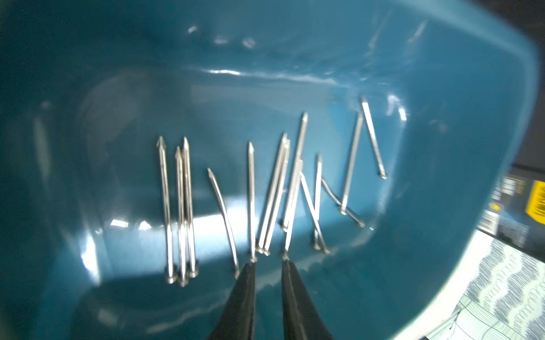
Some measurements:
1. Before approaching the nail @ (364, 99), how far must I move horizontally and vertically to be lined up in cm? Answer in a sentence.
The in-plane displacement between the gripper axis and the nail @ (364, 99) amounts to 7 cm right and 7 cm up.
